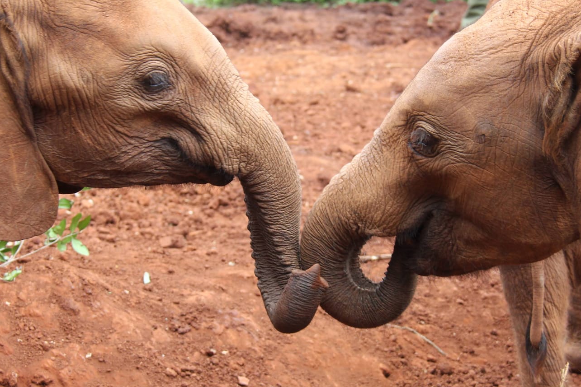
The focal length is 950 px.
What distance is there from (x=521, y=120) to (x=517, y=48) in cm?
21

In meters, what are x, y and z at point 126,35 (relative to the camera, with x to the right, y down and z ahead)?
(-0.46, -0.44, 2.64)

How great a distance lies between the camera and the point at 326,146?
6.81m

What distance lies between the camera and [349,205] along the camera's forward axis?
9.94 ft

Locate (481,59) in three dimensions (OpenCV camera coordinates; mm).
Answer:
(559, -391, 2773)

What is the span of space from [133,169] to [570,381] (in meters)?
2.58

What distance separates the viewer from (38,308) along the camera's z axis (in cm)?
433

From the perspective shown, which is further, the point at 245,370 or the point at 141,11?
the point at 245,370

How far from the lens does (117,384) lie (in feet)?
13.3

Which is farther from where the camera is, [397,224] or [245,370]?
[245,370]

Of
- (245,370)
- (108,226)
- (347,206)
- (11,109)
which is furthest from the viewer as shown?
(108,226)

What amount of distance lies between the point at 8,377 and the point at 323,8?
26.7 ft

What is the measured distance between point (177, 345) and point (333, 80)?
441 cm

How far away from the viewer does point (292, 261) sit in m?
3.10

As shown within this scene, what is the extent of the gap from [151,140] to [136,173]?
0.38ft

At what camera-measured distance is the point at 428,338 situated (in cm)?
475

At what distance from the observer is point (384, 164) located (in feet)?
9.82

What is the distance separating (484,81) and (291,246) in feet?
2.69

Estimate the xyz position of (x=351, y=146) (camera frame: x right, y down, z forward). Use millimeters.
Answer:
(441, -341, 6819)

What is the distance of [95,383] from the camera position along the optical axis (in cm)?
405

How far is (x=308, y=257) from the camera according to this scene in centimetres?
313

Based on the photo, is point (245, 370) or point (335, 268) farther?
point (245, 370)

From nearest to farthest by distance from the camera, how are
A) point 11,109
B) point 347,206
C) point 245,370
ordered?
point 11,109 → point 347,206 → point 245,370
